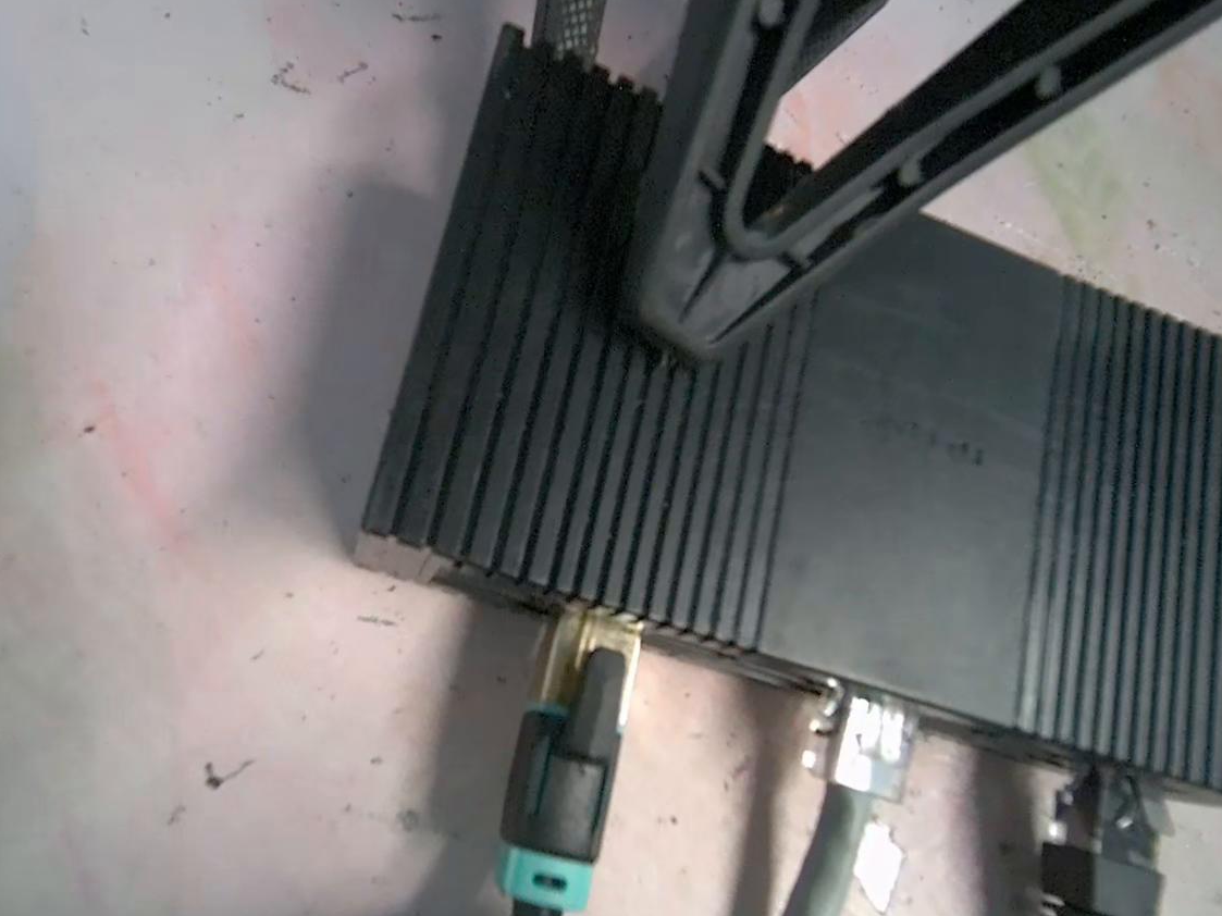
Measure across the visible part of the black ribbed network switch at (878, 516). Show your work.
True size ~ 7.6 cm
Edges: (833, 675), (961, 232)
Apparent size = sqrt((961 - 833)**2 + (675 - 232)**2) = 461 px
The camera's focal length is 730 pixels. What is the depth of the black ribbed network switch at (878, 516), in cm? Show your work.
Distance = focal length * true size / apparent size = 730 * 7.6 / 461 = 12.0 cm
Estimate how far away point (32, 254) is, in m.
0.111
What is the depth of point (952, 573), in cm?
11.0
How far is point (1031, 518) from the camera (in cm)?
11.6
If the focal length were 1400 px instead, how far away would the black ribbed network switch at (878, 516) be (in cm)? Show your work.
Distance = focal length * true size / apparent size = 1400 * 7.6 / 461 = 23.1 cm
